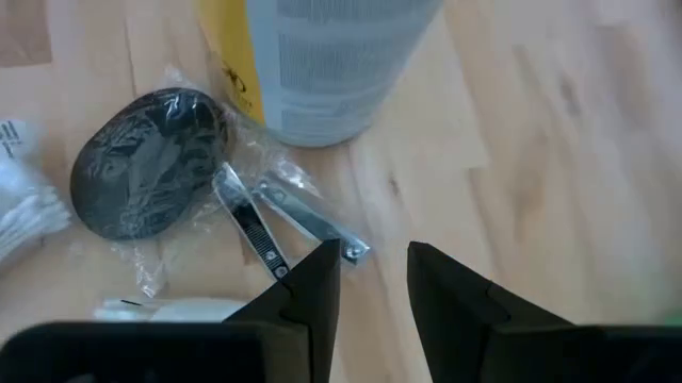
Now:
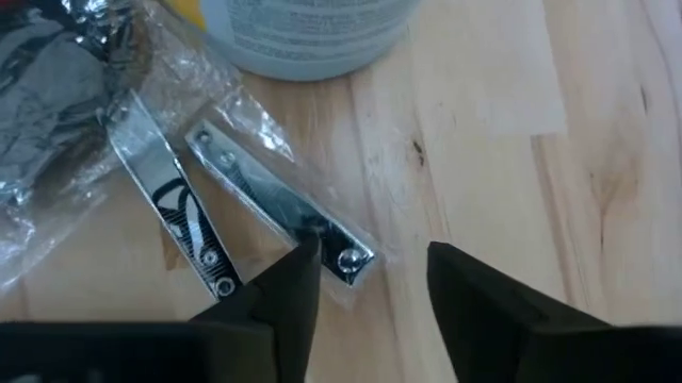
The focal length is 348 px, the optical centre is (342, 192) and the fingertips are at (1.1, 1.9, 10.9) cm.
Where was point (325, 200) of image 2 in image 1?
[338, 219]
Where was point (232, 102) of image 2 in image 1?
[279, 163]
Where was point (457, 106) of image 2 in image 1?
[416, 154]
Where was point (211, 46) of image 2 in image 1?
[267, 132]
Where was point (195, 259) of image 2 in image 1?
[263, 256]
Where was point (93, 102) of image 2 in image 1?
[205, 172]
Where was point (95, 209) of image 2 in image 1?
[207, 231]
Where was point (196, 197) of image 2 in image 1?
[264, 221]
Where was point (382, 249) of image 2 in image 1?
[374, 244]
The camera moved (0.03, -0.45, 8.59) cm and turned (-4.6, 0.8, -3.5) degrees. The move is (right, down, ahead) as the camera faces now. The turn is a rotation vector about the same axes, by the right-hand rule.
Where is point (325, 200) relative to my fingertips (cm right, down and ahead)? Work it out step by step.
In image 1: (338, 219)
Lens distortion: small
With the camera's turn undone = (338, 219) rotated by (4.6, -0.8, 3.5) degrees = (332, 191)
Parallax in y = 191 − 200 = -9 px, too small to triangulate
Depth ≈ 13.4 cm
Right of the camera = (x − centre x) × depth / focal length = (325 − 342) × 13.4 / 348 = -0.7 cm
Down from the camera = (y − centre y) × depth / focal length = (200 − 192) × 13.4 / 348 = 0.3 cm
Offset = (right, down, depth) − fingertips = (-0.7, 0.3, 13.4) − (1.1, 1.9, 10.9) = (-1.8, -1.6, 2.5) cm
Between the fingers? no
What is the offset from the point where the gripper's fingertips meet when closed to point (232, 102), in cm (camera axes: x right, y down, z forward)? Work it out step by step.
In image 1: (279, 163)
Lens distortion: small
With the camera's turn undone = (279, 163) rotated by (4.6, -0.8, 3.5) degrees = (276, 131)
Parallax in x = 276 − 232 = 44 px
Pixels from centre = 276 − 342 = -66 px
Depth = (focal length × move right − pixels from centre × move ahead) / parallax = (348 × 0.03 − (-66) × 8.59) / 44 = (10.44 − (-566.94)) / 44 = 577.38 / 44 = 13.1 cm
Right of the camera = (x − centre x) × depth / focal length = (232 − 342) × 13.1 / 348 = -4.1 cm
Down from the camera = (y − centre y) × depth / focal length = (102 − 192) × 13.1 / 348 = -3.4 cm
Offset = (right, down, depth) − fingertips = (-4.1, -3.4, 13.1) − (1.1, 1.9, 10.9) = (-5.2, -5.3, 2.2) cm
Between the fingers? no
